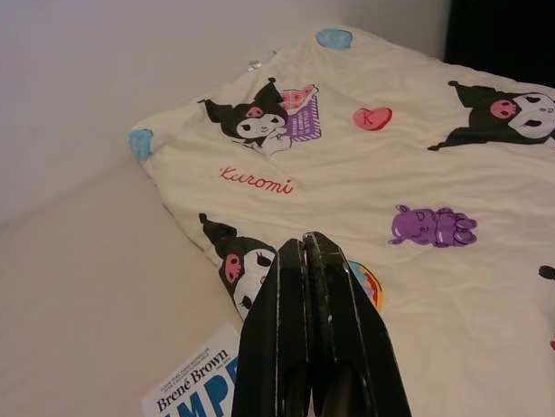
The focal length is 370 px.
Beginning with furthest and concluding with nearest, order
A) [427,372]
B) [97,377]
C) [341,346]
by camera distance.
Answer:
[97,377]
[427,372]
[341,346]

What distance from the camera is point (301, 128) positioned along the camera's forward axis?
0.739 m

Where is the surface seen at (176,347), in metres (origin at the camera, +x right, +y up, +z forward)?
(-0.127, -0.176, 0.461)

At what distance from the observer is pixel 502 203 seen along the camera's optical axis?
0.511m

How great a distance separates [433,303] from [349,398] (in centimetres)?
39.6

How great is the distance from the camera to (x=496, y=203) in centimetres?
51.3

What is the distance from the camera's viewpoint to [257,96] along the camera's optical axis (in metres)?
0.827

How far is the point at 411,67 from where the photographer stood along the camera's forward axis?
0.783m

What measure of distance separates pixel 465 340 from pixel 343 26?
82.0 cm

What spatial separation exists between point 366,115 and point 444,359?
0.487m

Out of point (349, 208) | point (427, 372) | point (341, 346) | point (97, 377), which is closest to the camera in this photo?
point (341, 346)

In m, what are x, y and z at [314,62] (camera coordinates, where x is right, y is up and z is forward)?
(0.086, 0.344, 0.872)

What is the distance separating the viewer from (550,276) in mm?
408

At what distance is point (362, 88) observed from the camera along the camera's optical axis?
782 mm

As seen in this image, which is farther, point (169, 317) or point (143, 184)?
point (143, 184)

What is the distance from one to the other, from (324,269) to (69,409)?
0.488 meters

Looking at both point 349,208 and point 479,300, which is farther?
point 349,208

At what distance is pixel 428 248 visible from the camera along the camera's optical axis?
48.2cm

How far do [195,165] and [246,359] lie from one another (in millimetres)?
632

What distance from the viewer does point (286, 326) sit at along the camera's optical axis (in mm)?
72

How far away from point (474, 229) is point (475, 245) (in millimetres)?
29

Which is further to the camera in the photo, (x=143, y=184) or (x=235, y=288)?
(x=143, y=184)

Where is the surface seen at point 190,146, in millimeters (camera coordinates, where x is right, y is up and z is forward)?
(-170, 121, 719)
